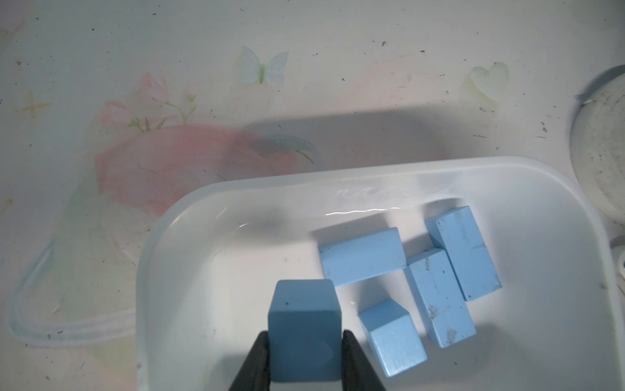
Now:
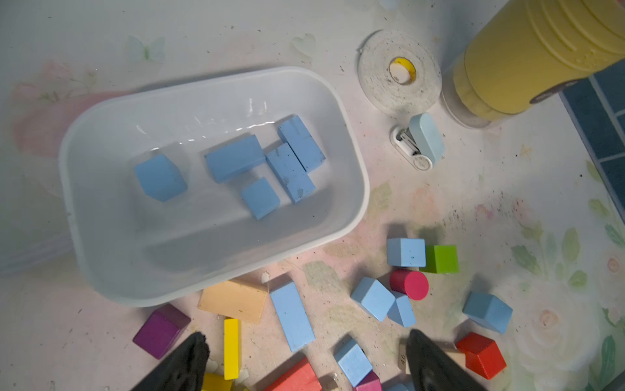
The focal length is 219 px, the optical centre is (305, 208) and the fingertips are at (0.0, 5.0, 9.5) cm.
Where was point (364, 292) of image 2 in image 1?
out of view
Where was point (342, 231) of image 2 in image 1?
out of view
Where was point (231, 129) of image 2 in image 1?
[361, 209]
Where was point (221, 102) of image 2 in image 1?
[370, 189]
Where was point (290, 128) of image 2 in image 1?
[453, 227]
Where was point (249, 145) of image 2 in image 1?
[387, 245]
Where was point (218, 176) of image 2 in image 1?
[335, 283]
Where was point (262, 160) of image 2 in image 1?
[400, 269]
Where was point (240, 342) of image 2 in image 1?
out of view
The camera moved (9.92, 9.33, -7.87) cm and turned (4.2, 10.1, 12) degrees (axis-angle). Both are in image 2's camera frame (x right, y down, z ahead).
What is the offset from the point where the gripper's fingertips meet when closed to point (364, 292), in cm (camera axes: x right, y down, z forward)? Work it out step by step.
Match in image 1: out of view, so can't triangulate
Estimated depth ≈ 23.6 cm
Right of the camera ≈ 6.3 cm
Down from the camera ≈ 8.4 cm
Offset = (right, down, depth) − fingertips = (6.3, 8.4, 23.6) − (0.0, 5.0, 9.5) = (6.3, 3.4, 14.1) cm
Would closing now pinch that exact spot? no
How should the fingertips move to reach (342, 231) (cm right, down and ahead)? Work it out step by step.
Match in image 1: out of view, so can't triangulate
Estimated depth ≈ 19.8 cm
Right of the camera ≈ 3.4 cm
Down from the camera ≈ 1.9 cm
Offset = (right, down, depth) − fingertips = (3.4, 1.9, 19.8) − (0.0, 5.0, 9.5) = (3.4, -3.1, 10.3) cm
Would closing now pinch that exact spot? no
